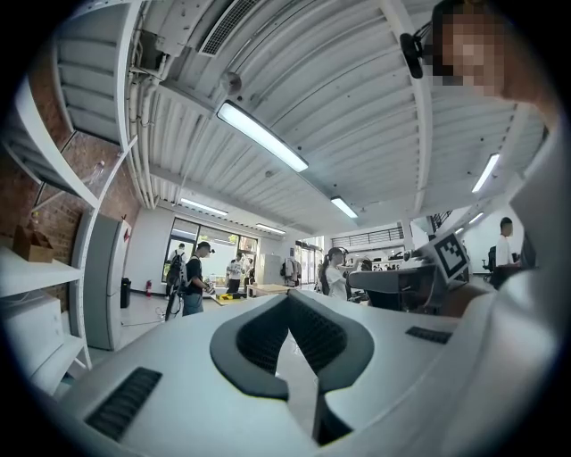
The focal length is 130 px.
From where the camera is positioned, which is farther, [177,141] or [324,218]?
[324,218]

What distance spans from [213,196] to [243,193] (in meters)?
0.662

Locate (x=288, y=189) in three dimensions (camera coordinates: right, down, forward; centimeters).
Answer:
(4.5, -79.0, 273.5)

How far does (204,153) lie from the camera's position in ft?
5.855

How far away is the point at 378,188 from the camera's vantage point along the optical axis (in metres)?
2.431

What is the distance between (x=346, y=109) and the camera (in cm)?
112.8

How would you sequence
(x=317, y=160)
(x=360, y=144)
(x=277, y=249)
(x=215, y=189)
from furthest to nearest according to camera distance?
(x=277, y=249) → (x=215, y=189) → (x=317, y=160) → (x=360, y=144)

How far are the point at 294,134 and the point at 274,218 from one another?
2.677 m

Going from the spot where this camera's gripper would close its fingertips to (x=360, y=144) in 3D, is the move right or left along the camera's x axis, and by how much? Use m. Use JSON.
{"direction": "right", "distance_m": 1.016}

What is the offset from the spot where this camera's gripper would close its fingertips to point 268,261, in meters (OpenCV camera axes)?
(-0.749, 1.333, 5.216)

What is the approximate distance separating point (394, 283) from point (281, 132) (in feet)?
6.116

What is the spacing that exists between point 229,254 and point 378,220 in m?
5.245

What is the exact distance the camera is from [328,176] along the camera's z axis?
224.7 centimetres

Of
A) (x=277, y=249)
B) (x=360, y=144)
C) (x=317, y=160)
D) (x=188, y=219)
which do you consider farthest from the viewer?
(x=277, y=249)

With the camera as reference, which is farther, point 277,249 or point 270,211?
point 277,249

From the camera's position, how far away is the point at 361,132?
137.8cm

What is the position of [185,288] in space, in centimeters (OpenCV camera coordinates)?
(-131.4, 79.3, 142.3)

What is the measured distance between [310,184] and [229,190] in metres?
1.779

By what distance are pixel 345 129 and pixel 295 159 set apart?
0.762m

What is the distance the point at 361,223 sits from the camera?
4.118 m

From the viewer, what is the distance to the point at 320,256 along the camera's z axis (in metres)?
5.660

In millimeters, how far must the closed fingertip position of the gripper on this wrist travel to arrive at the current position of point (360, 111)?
1878

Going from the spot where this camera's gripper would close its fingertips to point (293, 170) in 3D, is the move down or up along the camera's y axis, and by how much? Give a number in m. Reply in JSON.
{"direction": "up", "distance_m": 0.872}

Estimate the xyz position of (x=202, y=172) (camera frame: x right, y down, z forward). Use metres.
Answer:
(-1.575, -1.040, 2.210)

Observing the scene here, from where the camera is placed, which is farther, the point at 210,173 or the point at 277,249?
the point at 277,249

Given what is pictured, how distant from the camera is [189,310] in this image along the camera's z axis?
1.376 m

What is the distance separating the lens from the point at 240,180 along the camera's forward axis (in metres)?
2.483
